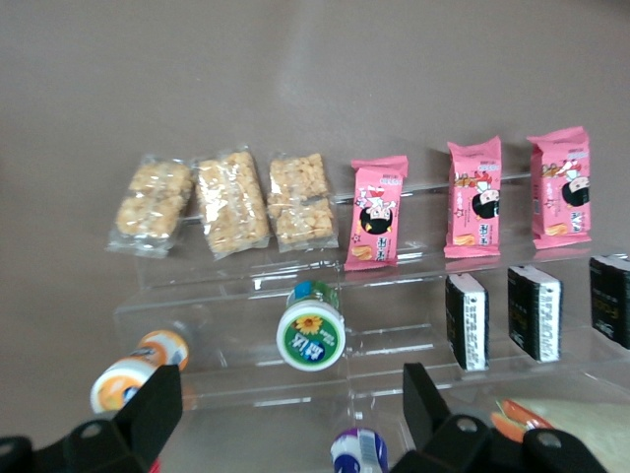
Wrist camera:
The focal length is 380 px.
- I need the approach-axis distance from the fingertips to the green gum seen at (310, 332). In mm, please. Roughly is fine.
- 142 millimetres.
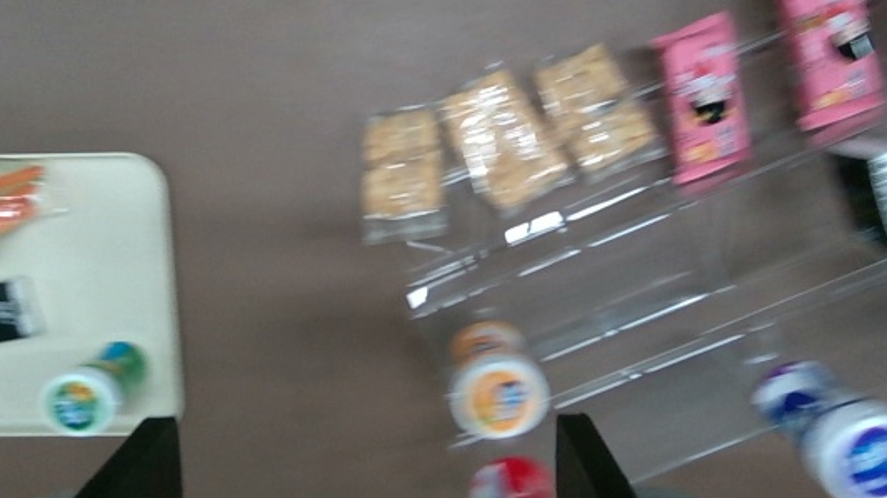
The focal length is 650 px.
- I need the approach-axis distance from the fingertips to the blue-lidded jar seen at (871, 453). In mm, please. Roughly is fine.
- 192 millimetres.
